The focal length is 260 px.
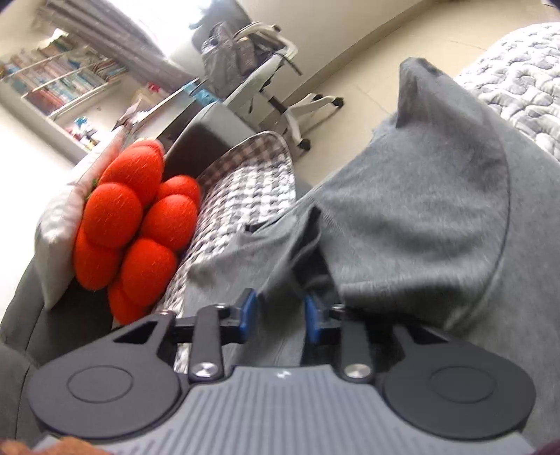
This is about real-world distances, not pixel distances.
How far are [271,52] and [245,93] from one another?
31.0 cm

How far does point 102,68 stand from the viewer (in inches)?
49.89

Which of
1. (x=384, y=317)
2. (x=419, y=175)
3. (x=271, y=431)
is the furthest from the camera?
(x=419, y=175)

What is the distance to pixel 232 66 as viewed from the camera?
114.0 cm

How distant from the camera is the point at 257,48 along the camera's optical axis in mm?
1125

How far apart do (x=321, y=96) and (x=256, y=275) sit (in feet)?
5.398

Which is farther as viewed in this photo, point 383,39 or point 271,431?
point 383,39

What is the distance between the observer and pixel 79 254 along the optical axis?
1.300 ft

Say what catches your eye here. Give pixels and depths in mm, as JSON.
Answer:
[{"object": "grey garment", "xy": [437, 224], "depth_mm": 112}, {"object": "white office chair", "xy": [254, 80], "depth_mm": 1062}]

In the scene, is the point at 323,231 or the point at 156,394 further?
the point at 323,231

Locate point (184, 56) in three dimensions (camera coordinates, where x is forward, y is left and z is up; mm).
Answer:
(1562, 739, 1343)

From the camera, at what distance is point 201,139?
572 millimetres

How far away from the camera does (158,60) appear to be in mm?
1460

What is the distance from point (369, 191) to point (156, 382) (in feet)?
0.522

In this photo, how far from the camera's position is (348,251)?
0.148 meters

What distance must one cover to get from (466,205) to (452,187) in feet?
0.053

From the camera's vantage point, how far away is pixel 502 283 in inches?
2.91

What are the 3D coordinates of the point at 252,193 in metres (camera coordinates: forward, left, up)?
(0.492, 0.055, 0.074)
